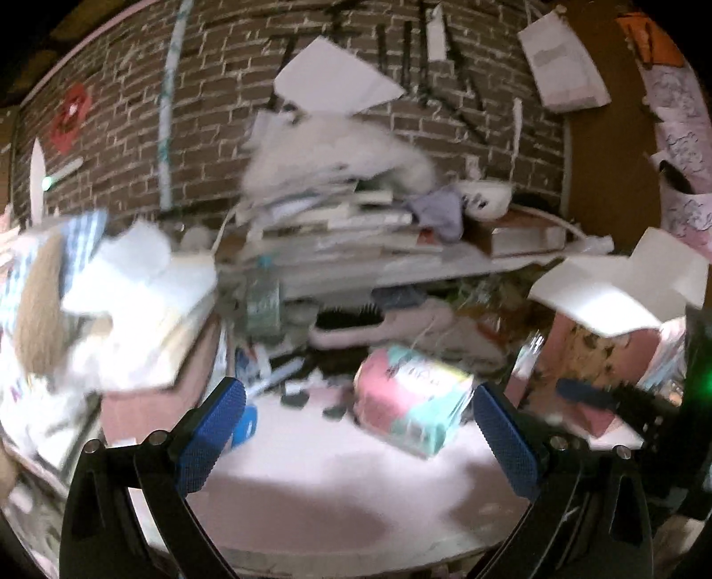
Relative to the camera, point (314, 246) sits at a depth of 359mm.
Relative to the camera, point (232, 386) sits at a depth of 96mm.
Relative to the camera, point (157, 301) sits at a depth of 151mm.
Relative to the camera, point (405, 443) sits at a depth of 195mm.
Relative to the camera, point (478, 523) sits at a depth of 134mm.
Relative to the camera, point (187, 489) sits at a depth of 55mm.
